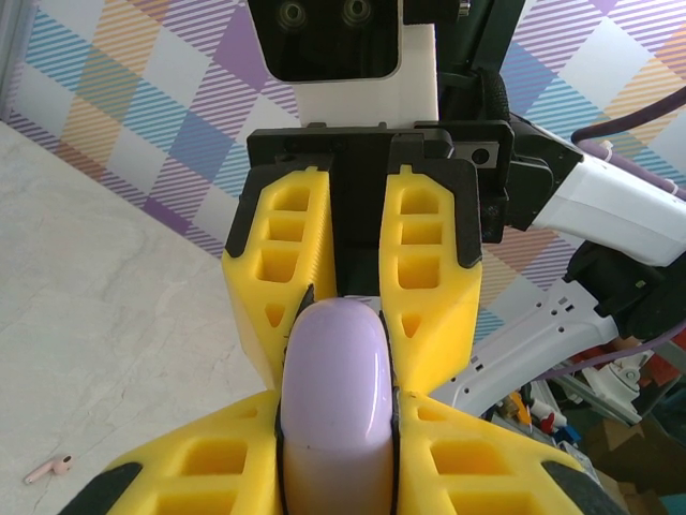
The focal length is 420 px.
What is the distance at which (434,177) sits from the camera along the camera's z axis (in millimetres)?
121

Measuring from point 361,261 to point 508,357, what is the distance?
0.329m

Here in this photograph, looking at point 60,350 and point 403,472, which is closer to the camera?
point 403,472

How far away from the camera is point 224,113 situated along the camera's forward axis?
2.224ft

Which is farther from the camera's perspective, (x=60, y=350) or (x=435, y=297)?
(x=60, y=350)

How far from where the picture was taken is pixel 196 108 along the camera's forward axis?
681 millimetres

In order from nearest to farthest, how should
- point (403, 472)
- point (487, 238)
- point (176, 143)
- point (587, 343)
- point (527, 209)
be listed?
point (403, 472), point (487, 238), point (527, 209), point (587, 343), point (176, 143)

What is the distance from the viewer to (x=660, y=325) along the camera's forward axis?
38.2cm

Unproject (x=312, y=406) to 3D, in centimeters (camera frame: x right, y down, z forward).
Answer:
(-0.4, 2.4, 6.9)

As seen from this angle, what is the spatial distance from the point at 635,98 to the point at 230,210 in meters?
0.650

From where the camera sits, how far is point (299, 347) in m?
0.077

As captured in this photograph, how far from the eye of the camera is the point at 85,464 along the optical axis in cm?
35.6

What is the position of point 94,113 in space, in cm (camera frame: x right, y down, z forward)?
(-40.9, -24.6, 70.5)

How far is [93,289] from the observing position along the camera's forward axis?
50.3cm

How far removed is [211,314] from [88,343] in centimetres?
17.0

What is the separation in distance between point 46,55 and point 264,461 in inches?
33.31

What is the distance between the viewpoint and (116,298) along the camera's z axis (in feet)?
1.682
